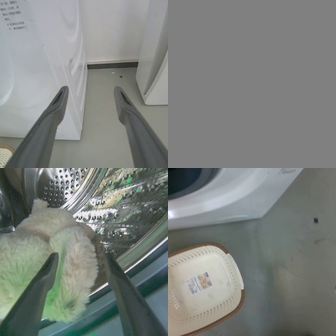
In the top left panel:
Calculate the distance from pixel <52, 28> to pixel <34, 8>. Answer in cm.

Somewhere around 6.5 cm.

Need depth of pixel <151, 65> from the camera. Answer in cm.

43.1 cm or so.

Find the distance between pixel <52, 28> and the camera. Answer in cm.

It's roughly 22.7 cm from the lens.

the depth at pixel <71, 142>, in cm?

It's 48.3 cm away.

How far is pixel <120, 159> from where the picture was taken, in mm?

I'd estimate 416 mm.

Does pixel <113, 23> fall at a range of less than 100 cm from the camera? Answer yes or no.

yes

